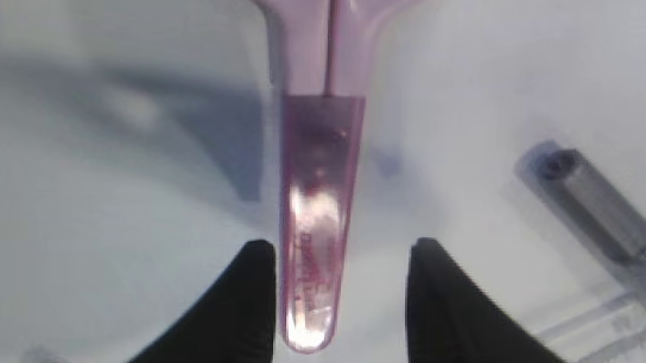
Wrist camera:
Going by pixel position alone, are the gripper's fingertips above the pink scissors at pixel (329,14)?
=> no
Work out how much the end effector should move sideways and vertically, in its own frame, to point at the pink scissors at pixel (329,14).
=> left: 0.3 centimetres, up: 5.0 centimetres
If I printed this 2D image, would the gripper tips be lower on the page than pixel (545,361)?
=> no
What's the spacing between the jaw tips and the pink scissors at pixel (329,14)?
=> 5.7 centimetres
